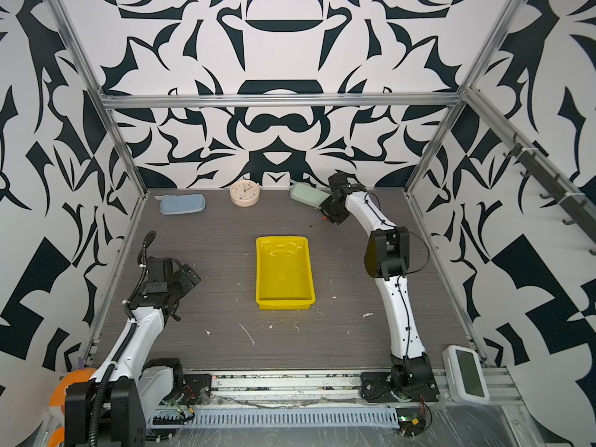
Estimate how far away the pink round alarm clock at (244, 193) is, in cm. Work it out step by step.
Opposite edges: (230, 193), (259, 193)
True size ≈ 12.5 cm
Size in the image = 259 - 230 = 29 px
Focal length ≈ 280 px
Depth = focal length · true size / size in the image = 280 · 12.5 / 29 = 120.7 cm
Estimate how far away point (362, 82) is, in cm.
92.6
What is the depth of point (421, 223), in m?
1.185
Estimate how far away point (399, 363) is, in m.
0.676
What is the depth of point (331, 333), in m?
0.855
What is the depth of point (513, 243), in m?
0.760
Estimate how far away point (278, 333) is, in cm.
85.8
